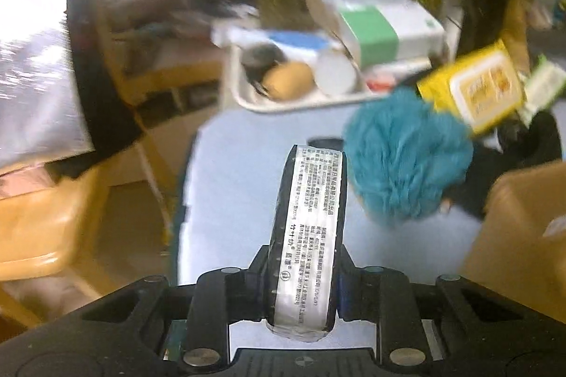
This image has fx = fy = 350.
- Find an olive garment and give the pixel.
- I can't tell, because I don't see any olive garment.
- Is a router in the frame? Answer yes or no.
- No.
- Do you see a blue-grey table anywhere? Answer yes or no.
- Yes.
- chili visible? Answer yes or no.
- No.
